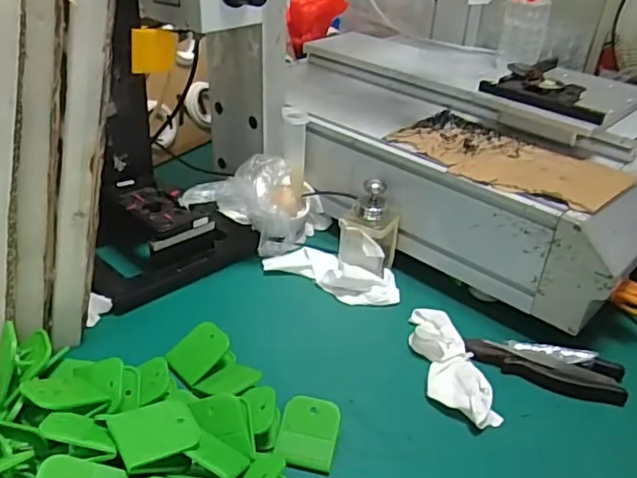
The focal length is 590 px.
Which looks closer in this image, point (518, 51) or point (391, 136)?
point (391, 136)

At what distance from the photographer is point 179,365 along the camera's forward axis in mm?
541

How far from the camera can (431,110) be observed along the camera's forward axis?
755 mm

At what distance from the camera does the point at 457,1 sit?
991mm

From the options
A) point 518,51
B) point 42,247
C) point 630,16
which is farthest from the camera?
point 630,16

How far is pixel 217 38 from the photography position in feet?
2.428

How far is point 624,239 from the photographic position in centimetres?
56.3

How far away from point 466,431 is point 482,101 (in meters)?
0.380

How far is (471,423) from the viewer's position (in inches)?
20.38

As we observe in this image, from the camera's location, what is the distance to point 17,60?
1.316 ft

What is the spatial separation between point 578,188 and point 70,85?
0.463 metres

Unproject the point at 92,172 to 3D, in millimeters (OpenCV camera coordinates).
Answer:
(-187, -55, 494)

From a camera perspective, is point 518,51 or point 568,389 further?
point 518,51

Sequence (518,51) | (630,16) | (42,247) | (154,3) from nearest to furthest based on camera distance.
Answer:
(42,247) → (154,3) → (518,51) → (630,16)

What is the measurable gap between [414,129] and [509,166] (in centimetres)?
12.7

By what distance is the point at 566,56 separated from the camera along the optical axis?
1122 mm

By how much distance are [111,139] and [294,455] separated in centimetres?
43.0

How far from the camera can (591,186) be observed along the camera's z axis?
0.581m

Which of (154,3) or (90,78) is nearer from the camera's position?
(90,78)

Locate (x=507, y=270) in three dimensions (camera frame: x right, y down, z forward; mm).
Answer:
(194, 32, 606)

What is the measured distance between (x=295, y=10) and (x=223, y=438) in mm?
891

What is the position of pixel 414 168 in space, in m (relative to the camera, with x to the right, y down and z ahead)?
(0.105, -0.077, 0.649)
